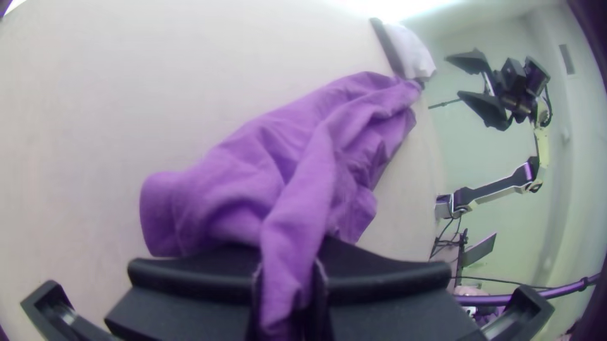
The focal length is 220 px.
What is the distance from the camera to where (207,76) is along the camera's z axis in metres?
0.168

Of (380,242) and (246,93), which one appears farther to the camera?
(380,242)

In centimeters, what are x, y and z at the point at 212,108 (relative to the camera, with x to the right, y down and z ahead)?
(-6.4, -5.6, 16.9)

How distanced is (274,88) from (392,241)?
0.324 m

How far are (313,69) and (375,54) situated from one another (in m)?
0.287

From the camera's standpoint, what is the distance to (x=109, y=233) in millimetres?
106

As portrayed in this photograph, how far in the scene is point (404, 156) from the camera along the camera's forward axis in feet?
1.449

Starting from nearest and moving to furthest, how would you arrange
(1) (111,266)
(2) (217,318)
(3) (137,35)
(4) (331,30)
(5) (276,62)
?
(2) (217,318) → (1) (111,266) → (3) (137,35) → (5) (276,62) → (4) (331,30)

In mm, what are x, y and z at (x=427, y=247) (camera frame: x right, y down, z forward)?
(402, 210, 514)

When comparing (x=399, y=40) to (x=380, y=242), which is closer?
(x=380, y=242)

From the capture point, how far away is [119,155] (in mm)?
118

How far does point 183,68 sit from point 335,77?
8.67 inches

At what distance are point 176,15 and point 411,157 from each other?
533 mm

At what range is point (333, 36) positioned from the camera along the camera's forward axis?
1.045ft

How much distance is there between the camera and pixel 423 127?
0.622 metres

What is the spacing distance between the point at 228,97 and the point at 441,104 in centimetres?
172.7

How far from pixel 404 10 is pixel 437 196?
2.947 ft

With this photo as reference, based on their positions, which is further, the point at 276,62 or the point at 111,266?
the point at 276,62

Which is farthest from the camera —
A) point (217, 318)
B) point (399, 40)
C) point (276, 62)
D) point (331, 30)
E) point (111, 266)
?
point (399, 40)

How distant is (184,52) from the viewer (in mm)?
155

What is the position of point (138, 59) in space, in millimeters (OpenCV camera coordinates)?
(-122, -93, 127)

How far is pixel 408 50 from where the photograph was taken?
0.464 metres

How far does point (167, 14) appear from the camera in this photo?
0.467ft
